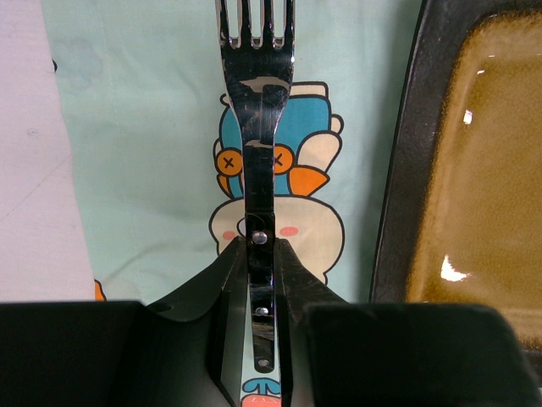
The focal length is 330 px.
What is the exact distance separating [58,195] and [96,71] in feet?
0.238

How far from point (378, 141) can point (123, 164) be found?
0.133 metres

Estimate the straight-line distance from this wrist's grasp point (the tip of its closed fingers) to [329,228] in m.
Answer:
0.045

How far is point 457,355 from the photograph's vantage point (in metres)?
0.030

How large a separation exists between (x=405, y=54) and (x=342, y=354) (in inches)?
6.10

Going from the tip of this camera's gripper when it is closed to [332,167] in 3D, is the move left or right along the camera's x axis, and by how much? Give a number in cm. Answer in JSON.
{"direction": "right", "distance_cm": 3.5}

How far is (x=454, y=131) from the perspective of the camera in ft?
0.499

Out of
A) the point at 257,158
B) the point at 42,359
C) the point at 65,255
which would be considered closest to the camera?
the point at 42,359

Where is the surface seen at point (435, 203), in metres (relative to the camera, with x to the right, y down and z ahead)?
(0.080, -0.003, 0.162)

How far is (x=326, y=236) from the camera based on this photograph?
0.178m

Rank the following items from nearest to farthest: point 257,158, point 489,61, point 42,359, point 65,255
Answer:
1. point 42,359
2. point 257,158
3. point 489,61
4. point 65,255

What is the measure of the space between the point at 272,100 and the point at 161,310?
0.075m

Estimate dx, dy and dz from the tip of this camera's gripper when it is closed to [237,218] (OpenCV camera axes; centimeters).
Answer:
(-1.4, -1.1, 3.0)

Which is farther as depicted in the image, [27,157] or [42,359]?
[27,157]

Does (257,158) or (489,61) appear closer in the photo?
(257,158)

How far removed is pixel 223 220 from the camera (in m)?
0.181

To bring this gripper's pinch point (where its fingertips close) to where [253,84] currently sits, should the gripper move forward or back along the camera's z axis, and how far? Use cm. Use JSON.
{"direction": "back", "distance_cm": 4.0}

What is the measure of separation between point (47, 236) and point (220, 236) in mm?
104

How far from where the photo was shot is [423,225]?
158mm

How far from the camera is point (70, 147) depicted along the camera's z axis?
6.94 inches

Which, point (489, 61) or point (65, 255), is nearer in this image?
point (489, 61)

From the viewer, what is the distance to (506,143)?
155 mm

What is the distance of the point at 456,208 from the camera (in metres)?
0.166

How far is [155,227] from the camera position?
0.186 meters

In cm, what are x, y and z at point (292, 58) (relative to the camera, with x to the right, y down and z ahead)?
(0.6, -4.8, 10.6)

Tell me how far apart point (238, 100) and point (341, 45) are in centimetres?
7.0

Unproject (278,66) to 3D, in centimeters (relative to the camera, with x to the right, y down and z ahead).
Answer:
(0.2, -4.6, 10.7)
